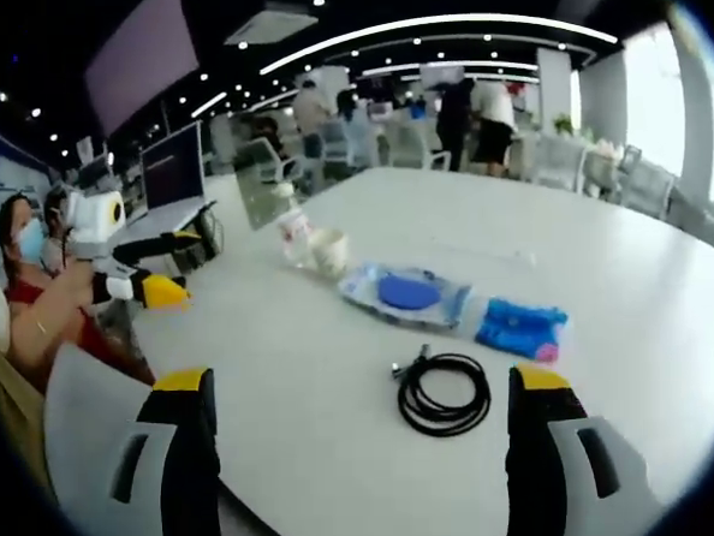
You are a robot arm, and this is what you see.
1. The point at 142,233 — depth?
Depth: 54.5 cm.
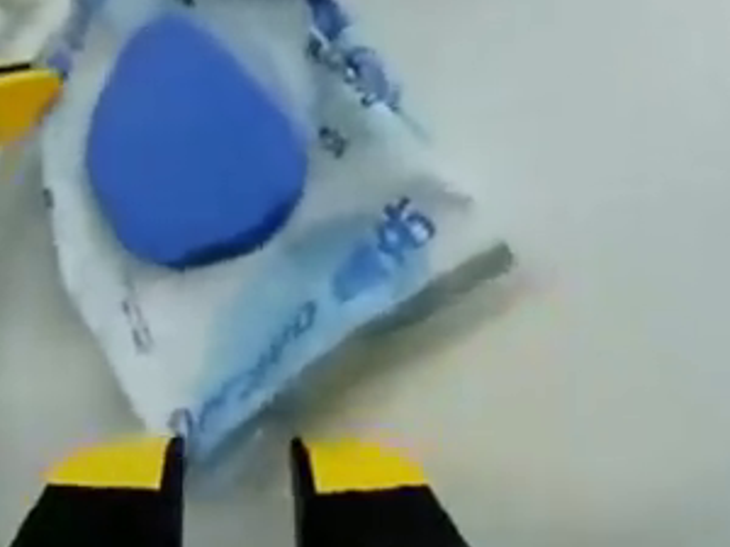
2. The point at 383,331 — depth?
Depth: 12.5 cm.
